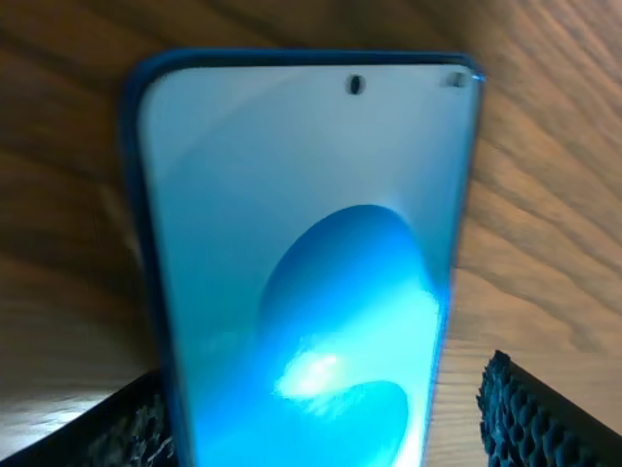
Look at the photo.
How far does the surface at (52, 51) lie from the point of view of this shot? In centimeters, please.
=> 6.7cm, roughly.
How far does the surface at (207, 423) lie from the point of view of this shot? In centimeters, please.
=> 8.7cm, roughly.
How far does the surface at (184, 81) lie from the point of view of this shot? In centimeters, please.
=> 6.5cm, roughly.
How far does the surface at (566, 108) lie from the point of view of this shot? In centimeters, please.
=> 11.7cm, roughly.
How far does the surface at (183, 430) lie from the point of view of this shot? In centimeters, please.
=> 8.7cm, roughly.
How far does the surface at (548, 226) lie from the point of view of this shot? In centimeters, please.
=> 13.4cm, roughly.
